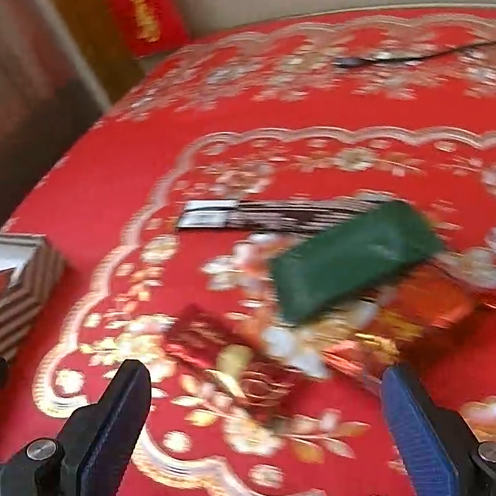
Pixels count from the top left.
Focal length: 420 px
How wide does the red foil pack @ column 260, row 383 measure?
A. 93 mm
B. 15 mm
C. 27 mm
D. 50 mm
C. 27 mm
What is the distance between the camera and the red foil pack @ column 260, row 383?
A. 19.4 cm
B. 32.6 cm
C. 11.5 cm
A. 19.4 cm
